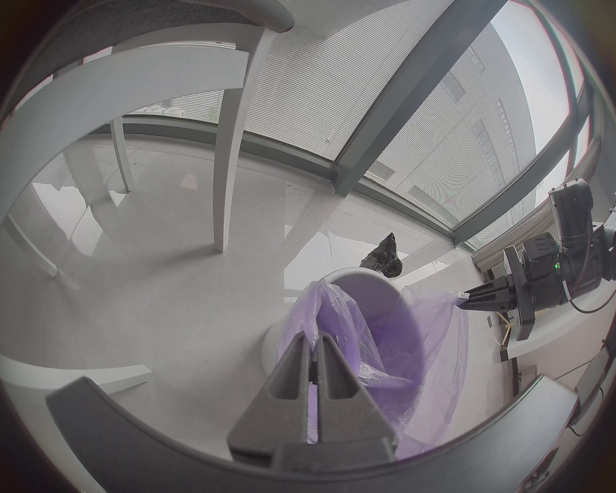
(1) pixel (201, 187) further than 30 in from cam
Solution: No.
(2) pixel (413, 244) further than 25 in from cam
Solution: Yes.
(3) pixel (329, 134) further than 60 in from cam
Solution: No.
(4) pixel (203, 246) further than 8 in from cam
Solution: Yes.
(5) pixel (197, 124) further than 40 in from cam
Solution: No.
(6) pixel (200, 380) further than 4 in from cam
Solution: Yes.
